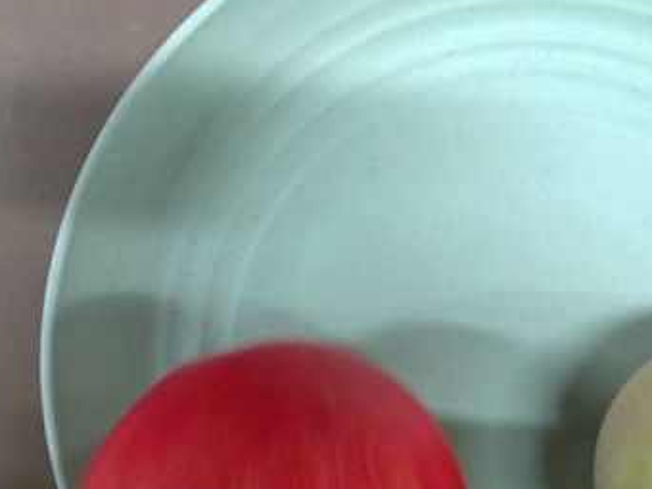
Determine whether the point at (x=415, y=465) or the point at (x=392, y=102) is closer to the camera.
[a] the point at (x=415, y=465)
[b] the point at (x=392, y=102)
a
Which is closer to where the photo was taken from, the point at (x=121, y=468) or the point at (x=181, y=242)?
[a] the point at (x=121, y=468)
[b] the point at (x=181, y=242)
a
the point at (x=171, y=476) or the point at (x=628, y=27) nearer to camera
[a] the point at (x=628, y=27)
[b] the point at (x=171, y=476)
b
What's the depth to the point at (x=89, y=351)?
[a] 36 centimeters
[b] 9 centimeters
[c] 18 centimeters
c
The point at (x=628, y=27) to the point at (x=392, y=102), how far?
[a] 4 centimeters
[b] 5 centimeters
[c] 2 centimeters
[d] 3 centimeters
b
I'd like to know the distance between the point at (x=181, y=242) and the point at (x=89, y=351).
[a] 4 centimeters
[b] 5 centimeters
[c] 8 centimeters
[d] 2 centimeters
a
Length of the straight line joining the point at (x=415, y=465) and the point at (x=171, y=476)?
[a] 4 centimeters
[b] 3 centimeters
a
